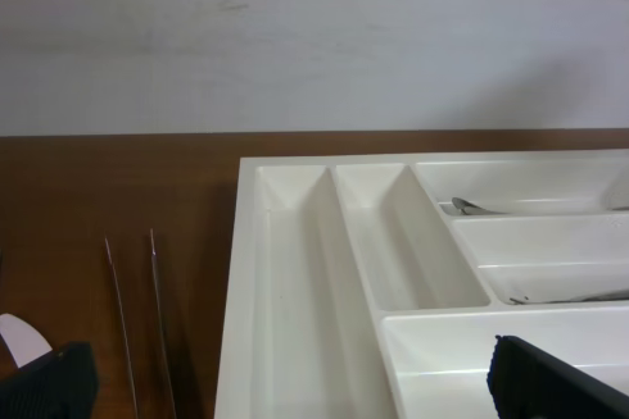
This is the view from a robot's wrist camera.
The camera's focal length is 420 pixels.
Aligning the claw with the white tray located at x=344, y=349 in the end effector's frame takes 34 mm to the right and 143 mm down.
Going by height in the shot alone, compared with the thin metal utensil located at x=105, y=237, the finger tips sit lower.
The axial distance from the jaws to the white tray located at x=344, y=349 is 151 mm.
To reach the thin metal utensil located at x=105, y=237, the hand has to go left.
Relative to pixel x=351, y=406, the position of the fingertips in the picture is higher.
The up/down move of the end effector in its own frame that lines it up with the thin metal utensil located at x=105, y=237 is 124 mm down.
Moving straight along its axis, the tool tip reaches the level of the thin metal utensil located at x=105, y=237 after 276 mm.
